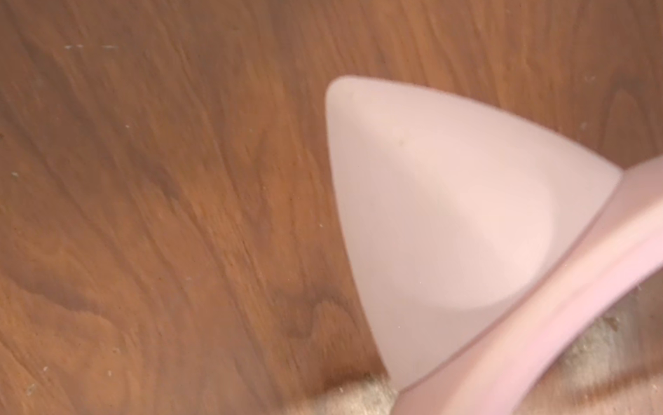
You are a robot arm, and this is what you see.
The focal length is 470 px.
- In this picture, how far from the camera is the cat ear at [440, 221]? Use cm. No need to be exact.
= 7
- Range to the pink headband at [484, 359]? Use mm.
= 60
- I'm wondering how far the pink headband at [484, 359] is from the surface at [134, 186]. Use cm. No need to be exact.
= 15
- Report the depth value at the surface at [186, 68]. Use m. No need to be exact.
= 0.17
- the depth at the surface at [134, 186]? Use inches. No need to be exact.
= 7
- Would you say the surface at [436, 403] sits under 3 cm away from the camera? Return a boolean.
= false
